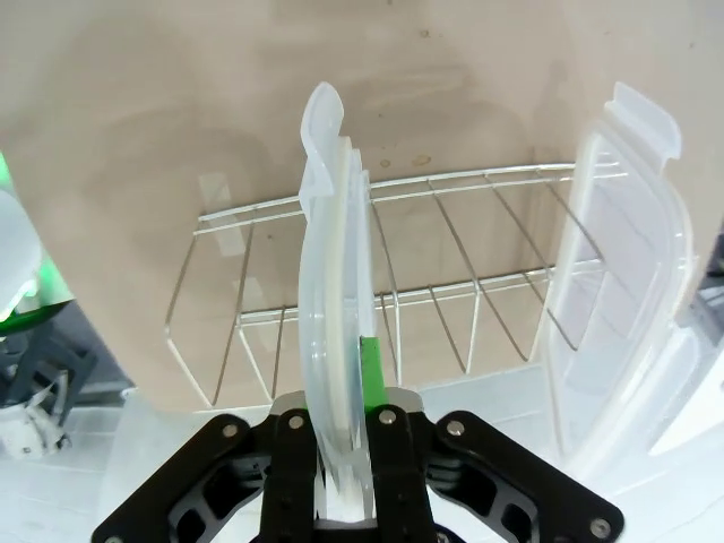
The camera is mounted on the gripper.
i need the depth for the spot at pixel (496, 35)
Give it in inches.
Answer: That's 7.7 inches.
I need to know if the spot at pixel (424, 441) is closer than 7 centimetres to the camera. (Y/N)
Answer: N
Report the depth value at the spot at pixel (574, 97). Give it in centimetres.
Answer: Depth: 22.0 centimetres.
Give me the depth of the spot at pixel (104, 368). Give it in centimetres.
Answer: Maybe 161.8 centimetres.
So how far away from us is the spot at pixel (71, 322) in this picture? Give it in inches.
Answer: The depth is 56.8 inches.
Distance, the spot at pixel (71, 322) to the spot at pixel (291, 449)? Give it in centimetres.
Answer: Close to 181.8 centimetres.
